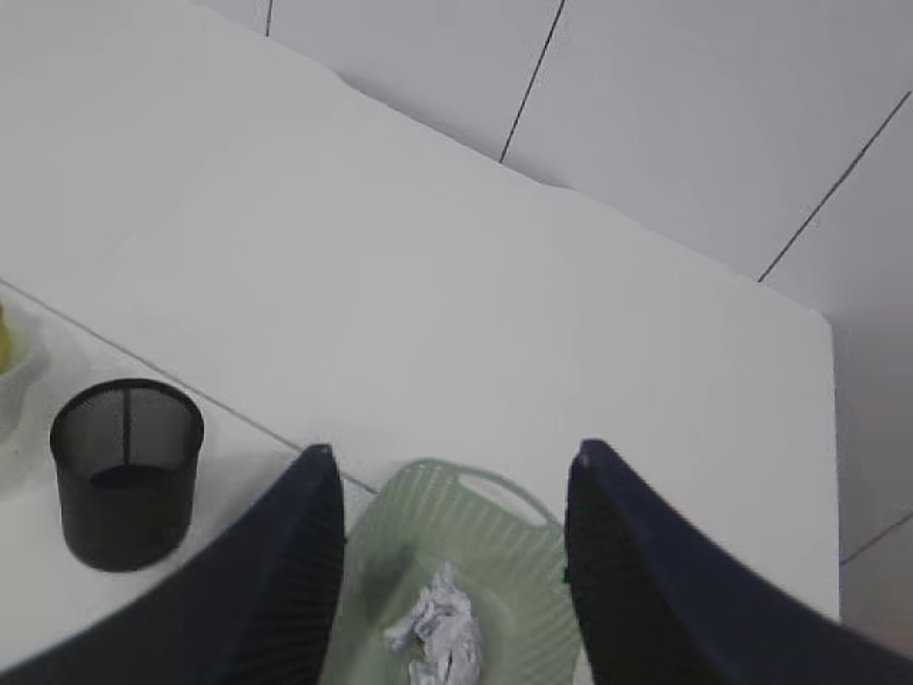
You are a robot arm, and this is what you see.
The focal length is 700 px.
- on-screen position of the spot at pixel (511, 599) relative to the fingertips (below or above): Below
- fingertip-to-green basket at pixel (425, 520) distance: 16.3 in
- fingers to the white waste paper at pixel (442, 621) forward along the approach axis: 8.9 in
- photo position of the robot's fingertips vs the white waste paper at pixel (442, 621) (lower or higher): Higher
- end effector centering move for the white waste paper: Left by 0.1 in and down by 11.4 in
